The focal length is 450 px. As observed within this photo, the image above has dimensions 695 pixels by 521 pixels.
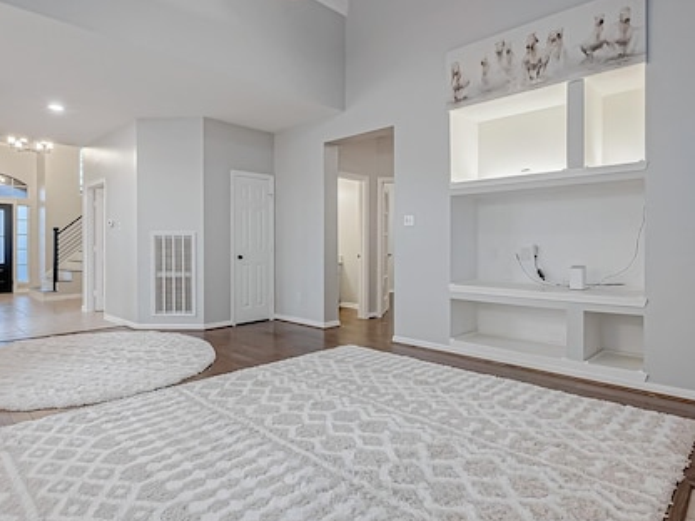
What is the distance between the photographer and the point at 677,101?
3.63 meters

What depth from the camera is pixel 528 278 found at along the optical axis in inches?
191

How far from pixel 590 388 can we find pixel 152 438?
326cm

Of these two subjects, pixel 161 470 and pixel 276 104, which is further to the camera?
pixel 276 104

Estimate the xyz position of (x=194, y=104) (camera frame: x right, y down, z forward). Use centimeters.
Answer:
(-185, -187, 505)

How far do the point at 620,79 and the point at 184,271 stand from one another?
4969mm

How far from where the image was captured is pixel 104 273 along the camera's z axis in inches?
251

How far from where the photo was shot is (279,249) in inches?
257

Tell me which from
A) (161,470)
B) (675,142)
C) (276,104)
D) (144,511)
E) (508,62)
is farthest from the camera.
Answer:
(276,104)

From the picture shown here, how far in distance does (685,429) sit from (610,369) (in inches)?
39.5

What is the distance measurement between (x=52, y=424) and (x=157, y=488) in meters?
1.06

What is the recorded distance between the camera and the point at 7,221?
8841 mm

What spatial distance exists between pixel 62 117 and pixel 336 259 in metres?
4.05

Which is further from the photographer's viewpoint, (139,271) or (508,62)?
(139,271)

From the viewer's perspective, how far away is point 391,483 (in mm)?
2058

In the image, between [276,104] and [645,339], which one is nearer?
[645,339]

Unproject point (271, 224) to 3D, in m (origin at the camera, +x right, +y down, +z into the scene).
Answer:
(-1.17, -0.54, 6.50)

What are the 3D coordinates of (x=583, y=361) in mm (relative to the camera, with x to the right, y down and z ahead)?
(1920, 836, 4110)

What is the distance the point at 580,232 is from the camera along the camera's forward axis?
4538mm

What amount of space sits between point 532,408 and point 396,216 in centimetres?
260

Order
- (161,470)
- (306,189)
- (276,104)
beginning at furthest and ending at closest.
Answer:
(306,189)
(276,104)
(161,470)

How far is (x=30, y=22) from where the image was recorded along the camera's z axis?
9.73ft

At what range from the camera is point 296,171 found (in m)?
6.30
